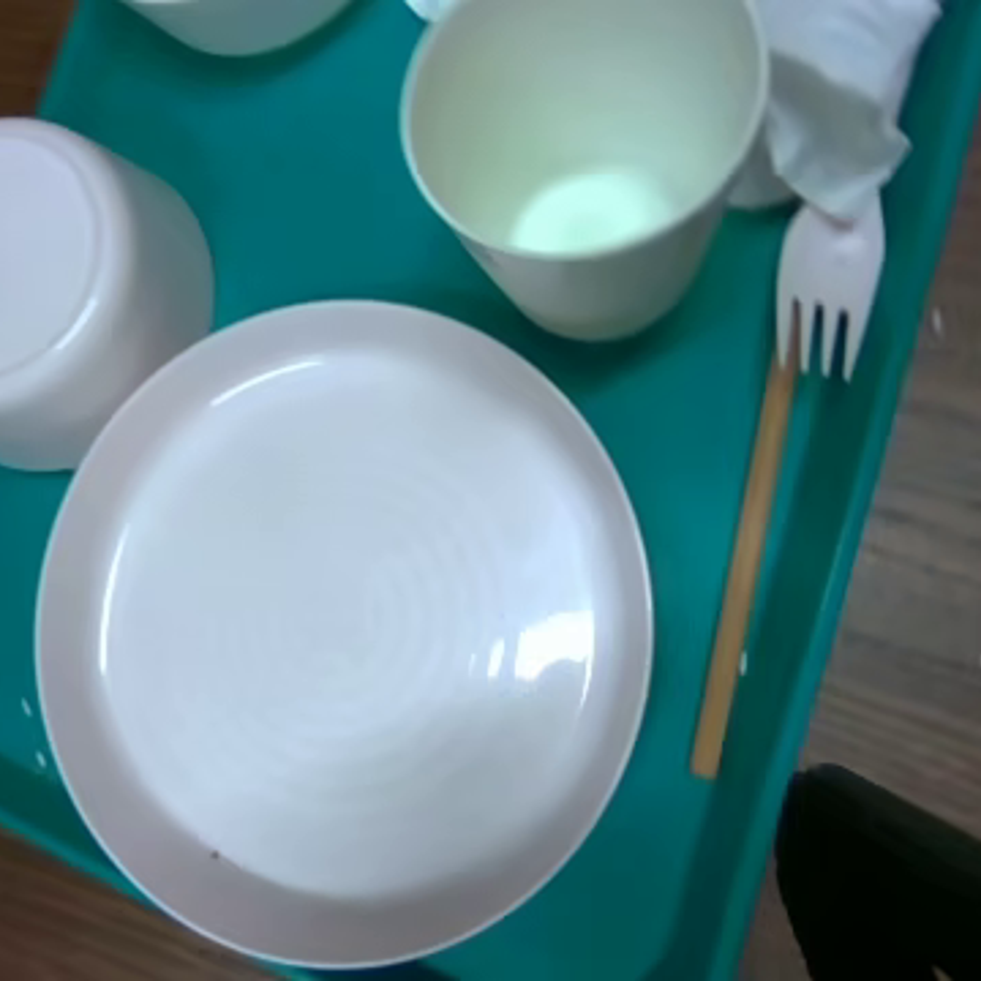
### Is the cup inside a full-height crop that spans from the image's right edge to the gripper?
No

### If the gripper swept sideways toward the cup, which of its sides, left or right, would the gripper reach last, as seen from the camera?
Left

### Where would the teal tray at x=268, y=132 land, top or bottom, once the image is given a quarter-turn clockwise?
Top

